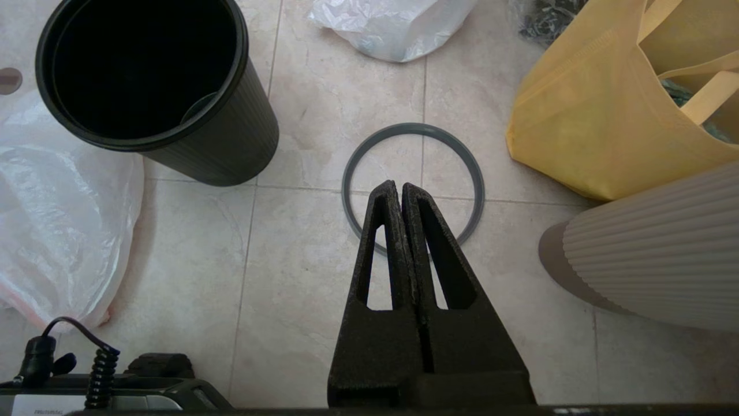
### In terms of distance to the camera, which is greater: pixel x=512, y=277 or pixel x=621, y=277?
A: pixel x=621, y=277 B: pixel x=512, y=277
B: pixel x=512, y=277

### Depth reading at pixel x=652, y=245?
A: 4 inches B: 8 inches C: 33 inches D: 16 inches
D: 16 inches

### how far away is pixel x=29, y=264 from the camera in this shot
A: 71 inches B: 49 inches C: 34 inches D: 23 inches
D: 23 inches

